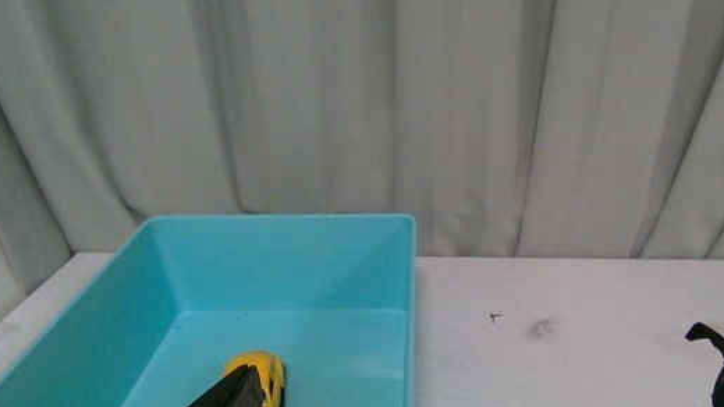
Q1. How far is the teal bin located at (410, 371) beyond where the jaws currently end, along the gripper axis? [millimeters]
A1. Looks like 180 mm.

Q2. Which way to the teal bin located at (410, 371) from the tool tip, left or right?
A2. left

